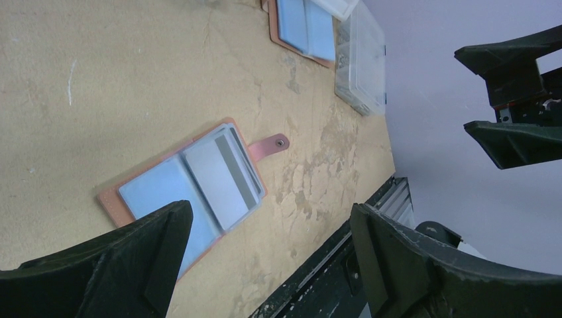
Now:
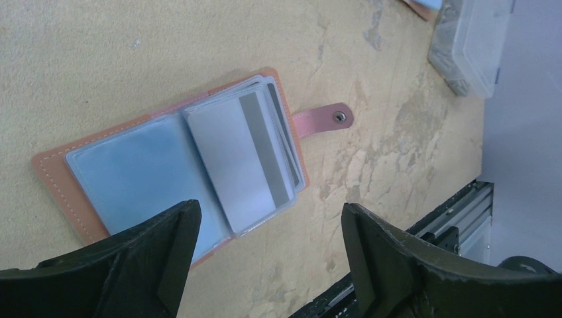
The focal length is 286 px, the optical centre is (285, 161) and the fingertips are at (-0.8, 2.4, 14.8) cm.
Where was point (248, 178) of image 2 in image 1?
[228, 192]
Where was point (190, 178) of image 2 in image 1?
[191, 195]
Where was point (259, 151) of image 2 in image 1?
[232, 173]
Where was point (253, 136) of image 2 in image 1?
[227, 163]
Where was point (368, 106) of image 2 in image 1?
[298, 133]
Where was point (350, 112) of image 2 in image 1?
[287, 138]
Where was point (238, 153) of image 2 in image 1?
[219, 176]
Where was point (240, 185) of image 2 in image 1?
[223, 196]
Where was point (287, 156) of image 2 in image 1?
[250, 174]
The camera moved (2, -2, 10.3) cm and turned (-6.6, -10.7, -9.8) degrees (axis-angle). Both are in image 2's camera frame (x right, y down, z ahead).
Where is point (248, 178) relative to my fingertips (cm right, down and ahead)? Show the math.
Match in image 1: (228, 192)
Lens distortion: small
With the camera's turn undone = (228, 192) rotated by (6.6, 10.7, 9.8) degrees = (281, 153)
Shift in x = 281 - 248 = 33 px
Pixels from centre = 281 - 285 = -4 px
Depth = (focal length * move right - pixels from centre * move ahead) / shift = (286 * 2 - (-4) * 10.3) / 33 = (572 - (-41.2)) / 33 = 613.2 / 33 = 18.6 cm
Right of the camera = (x - centre x) * depth / focal length = (248 - 285) * 18.6 / 286 = -2.4 cm
Down from the camera = (y - centre y) * depth / focal length = (178 - 161) * 18.6 / 286 = 1.1 cm
From the fingertips = (right, down, depth) - fingertips = (-2.4, 1.1, 18.6) - (-0.8, 2.4, 14.8) = (-1.6, -1.3, 3.8) cm
Would the fingertips close on that exact spot? no
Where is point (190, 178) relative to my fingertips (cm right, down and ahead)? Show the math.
Match in image 1: (191, 195)
Lens distortion: small
With the camera's turn undone = (191, 195) rotated by (6.6, 10.7, 9.8) degrees = (246, 150)
Shift in x = 246 - 190 = 56 px
Pixels from centre = 246 - 285 = -39 px
Depth = (focal length * move right - pixels from centre * move ahead) / shift = (286 * 2 - (-39) * 10.3) / 56 = (572 - (-401.7)) / 56 = 973.7 / 56 = 17.4 cm
Right of the camera = (x - centre x) * depth / focal length = (190 - 285) * 17.4 / 286 = -5.8 cm
Down from the camera = (y - centre y) * depth / focal length = (178 - 161) * 17.4 / 286 = 1.0 cm
From the fingertips = (right, down, depth) - fingertips = (-5.8, 1.0, 17.4) - (-0.8, 2.4, 14.8) = (-5.0, -1.4, 2.6) cm
Would the fingertips close on that exact spot? no
